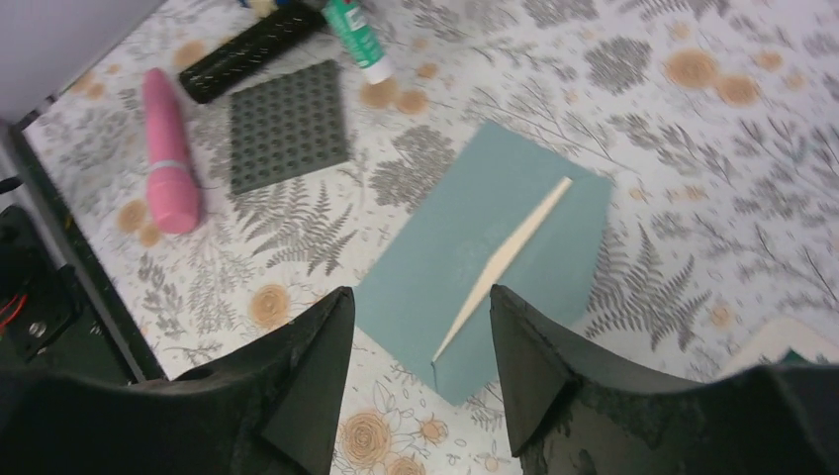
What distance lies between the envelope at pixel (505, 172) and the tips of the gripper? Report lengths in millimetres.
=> 252 millimetres.
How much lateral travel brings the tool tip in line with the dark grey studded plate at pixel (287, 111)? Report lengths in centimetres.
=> Best guess: 14.3 centimetres left.
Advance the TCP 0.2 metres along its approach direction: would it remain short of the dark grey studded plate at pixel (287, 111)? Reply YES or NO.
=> YES
